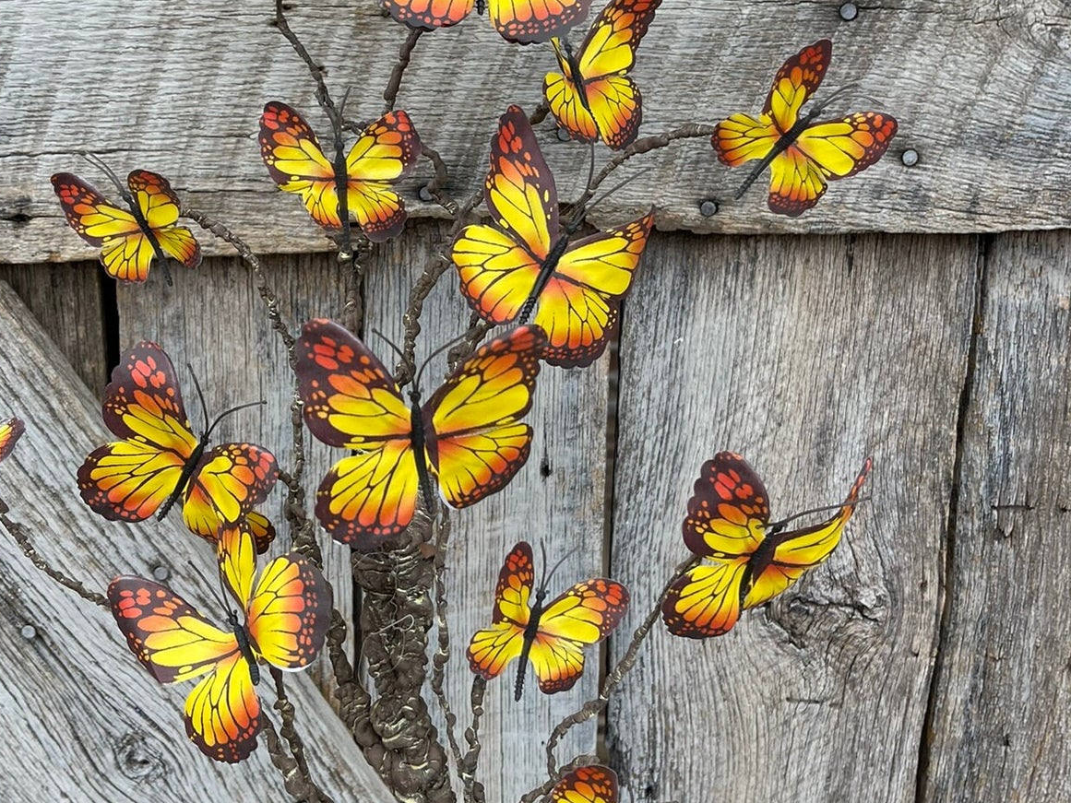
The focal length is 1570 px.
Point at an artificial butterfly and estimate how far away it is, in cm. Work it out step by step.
Location: (543, 254)
Edges: (492, 141), (597, 358)
Span in the image = sqrt((597 - 492)^2 + (358 - 141)^2) = 241 px
Actual span: about 10.0 cm
Depth = focal length * actual span / span in the image = 1570 * 10.0 / 241 = 65.1 cm
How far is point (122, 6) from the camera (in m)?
0.964
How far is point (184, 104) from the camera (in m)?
0.973
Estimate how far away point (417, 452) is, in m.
0.624
